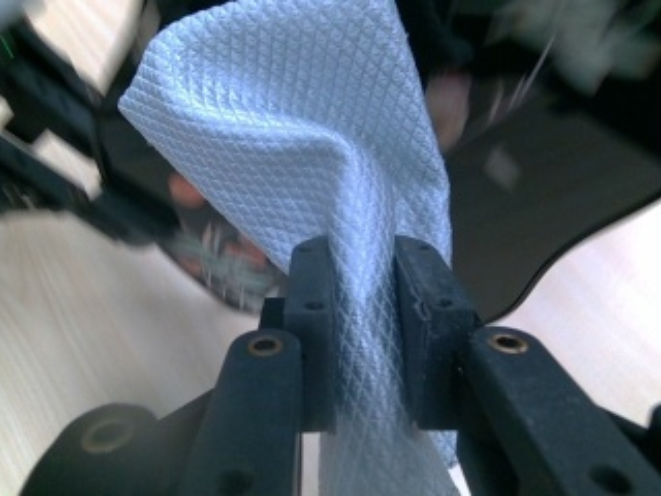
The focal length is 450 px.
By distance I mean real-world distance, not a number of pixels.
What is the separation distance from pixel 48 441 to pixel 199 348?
0.093m

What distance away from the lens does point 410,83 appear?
9.1cm

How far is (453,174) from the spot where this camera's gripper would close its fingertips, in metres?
0.061

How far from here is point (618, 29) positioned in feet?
0.350

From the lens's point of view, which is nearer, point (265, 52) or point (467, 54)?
point (265, 52)

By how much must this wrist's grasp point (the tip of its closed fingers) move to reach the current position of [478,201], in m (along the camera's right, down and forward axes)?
(0.046, -0.023, 0.048)

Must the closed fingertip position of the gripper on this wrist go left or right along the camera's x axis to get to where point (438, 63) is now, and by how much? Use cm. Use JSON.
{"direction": "right", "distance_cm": 2.3}

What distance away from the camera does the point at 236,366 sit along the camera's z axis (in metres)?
0.061

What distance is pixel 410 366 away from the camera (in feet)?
0.254

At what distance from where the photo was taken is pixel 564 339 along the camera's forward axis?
0.952ft

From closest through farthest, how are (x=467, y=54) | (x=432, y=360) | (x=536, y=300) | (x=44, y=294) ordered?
(x=432, y=360) → (x=467, y=54) → (x=44, y=294) → (x=536, y=300)

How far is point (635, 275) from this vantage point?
1.024ft

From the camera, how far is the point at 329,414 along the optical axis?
7.4 centimetres

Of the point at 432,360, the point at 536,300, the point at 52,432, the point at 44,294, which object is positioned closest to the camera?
the point at 432,360

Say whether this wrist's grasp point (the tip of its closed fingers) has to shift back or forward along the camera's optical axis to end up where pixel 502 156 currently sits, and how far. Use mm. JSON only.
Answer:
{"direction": "forward", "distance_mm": 30}

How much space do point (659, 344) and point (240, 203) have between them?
0.312 meters

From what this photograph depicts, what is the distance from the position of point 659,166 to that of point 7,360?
0.325 meters

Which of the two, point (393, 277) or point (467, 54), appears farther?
point (467, 54)

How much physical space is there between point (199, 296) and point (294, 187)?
8.00 inches

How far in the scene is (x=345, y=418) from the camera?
7.9 centimetres

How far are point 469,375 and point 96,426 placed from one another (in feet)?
0.166

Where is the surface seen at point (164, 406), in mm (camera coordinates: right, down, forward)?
(-96, 91, 256)

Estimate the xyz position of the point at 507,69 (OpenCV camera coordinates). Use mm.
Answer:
(47, -48, 120)

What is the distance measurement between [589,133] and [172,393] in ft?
0.792

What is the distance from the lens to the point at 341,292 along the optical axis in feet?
0.281

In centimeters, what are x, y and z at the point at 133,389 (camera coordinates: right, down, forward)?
(-11.5, 8.2, 25.8)
